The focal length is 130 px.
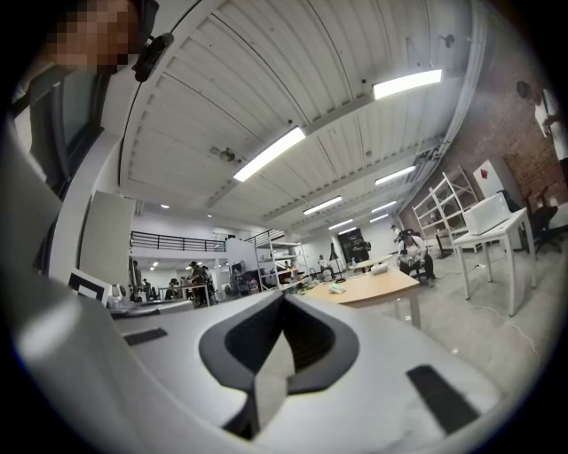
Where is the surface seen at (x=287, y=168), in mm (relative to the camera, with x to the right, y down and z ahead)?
(110, -1152, 2616)

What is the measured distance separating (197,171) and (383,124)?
3.492m

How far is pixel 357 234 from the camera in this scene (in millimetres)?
5762

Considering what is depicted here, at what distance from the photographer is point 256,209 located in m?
4.028

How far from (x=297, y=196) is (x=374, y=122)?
2.564 m

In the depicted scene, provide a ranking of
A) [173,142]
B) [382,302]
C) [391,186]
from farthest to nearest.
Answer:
[391,186]
[173,142]
[382,302]

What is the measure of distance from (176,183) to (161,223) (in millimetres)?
6569

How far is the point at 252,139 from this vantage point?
5.890 ft

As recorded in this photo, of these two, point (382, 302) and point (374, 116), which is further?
point (374, 116)

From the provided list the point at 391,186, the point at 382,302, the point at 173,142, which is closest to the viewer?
the point at 382,302

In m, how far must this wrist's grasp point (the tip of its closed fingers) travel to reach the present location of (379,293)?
0.984

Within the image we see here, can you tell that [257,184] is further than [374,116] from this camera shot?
Yes

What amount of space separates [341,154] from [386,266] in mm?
2276

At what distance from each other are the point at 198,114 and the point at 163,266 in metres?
9.362

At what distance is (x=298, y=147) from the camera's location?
2137 millimetres

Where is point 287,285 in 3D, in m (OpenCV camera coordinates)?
(0.126, 1.721, 3.582)

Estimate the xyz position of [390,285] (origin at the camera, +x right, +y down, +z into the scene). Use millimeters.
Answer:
(794, 447, 773)

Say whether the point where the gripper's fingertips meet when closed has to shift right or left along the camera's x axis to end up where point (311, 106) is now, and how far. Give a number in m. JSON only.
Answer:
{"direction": "right", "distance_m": 0.393}

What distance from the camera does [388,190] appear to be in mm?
4059

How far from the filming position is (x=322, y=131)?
64.50 inches

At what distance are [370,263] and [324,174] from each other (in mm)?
2238

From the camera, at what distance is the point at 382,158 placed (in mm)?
2659

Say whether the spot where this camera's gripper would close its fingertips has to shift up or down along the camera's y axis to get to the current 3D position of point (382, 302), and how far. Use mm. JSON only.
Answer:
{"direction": "down", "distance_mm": 438}

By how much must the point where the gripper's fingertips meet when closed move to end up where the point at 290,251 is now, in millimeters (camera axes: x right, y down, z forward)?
(323, 988, 5109)

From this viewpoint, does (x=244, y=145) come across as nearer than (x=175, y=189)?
Yes

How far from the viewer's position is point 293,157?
233.5cm

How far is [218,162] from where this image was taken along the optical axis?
6.719ft
